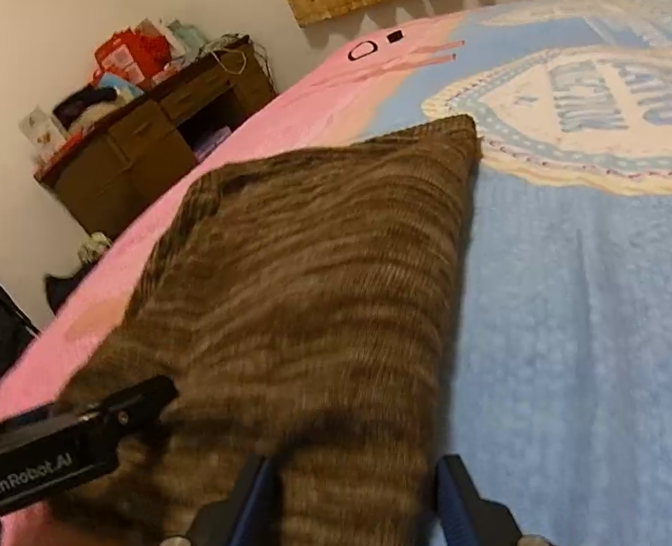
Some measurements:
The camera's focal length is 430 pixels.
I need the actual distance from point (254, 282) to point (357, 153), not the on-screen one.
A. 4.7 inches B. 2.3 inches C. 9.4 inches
A
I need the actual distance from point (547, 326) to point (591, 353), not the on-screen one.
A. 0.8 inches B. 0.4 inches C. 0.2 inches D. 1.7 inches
A
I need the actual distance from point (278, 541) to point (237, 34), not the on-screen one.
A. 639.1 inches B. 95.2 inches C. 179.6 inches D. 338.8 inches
B
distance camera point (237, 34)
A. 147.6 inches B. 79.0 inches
B
